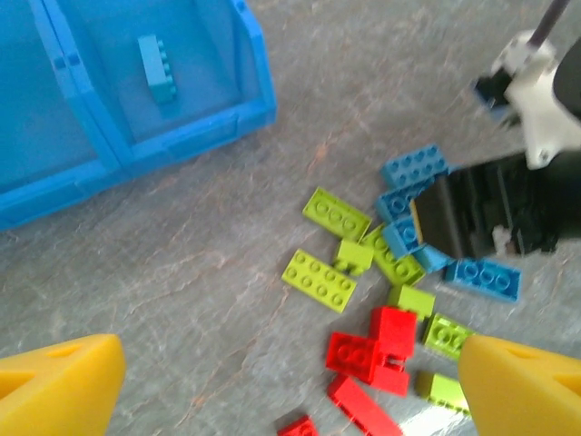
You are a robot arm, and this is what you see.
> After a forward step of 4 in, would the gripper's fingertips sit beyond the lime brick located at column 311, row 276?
No.
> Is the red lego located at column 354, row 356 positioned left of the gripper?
No.
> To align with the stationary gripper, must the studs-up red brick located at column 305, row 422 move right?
No.
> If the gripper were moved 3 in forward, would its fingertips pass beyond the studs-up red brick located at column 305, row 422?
No.
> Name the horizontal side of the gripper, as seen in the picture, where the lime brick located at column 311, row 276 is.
right
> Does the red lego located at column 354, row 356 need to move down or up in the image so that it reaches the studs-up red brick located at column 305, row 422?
down
